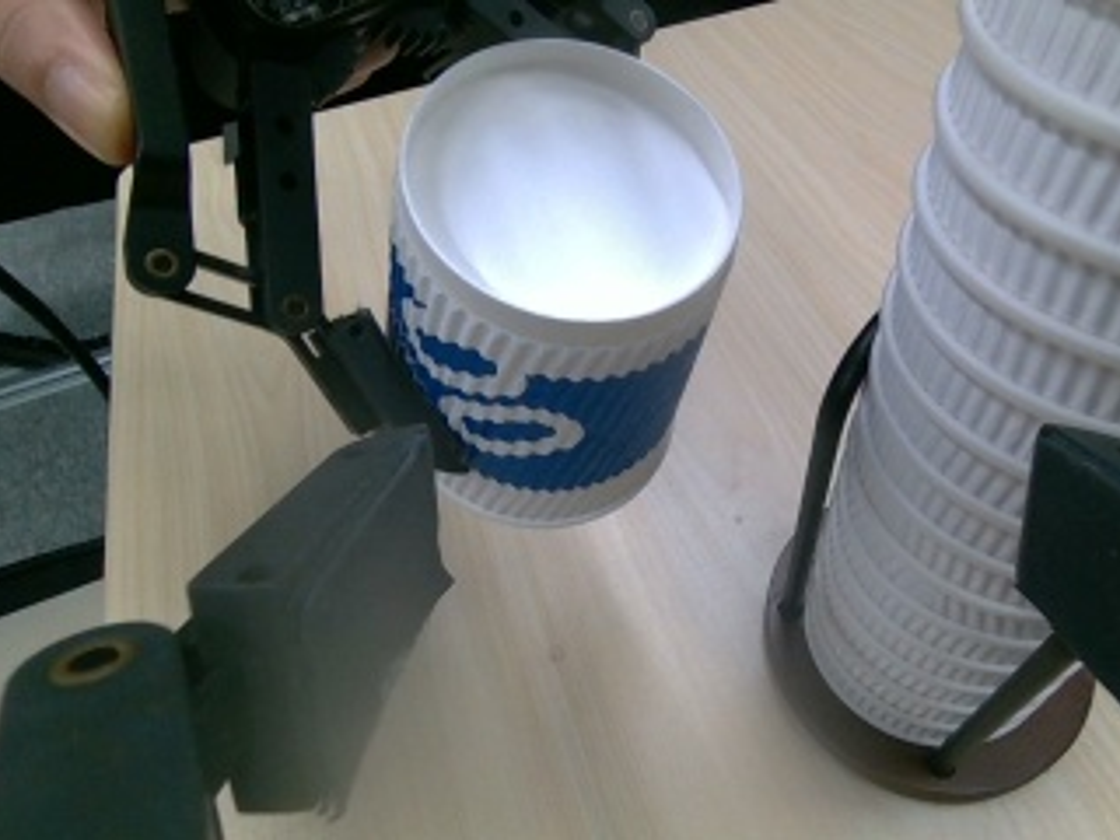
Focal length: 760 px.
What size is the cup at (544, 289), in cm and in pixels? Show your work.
Actual span ≈ 10.2 cm
Edges: (488, 517), (604, 51)
Apparent span = sqrt((604 - 488)^2 + (517 - 51)^2) = 480 px
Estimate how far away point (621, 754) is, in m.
0.244
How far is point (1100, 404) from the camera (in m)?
0.114
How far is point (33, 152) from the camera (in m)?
1.208
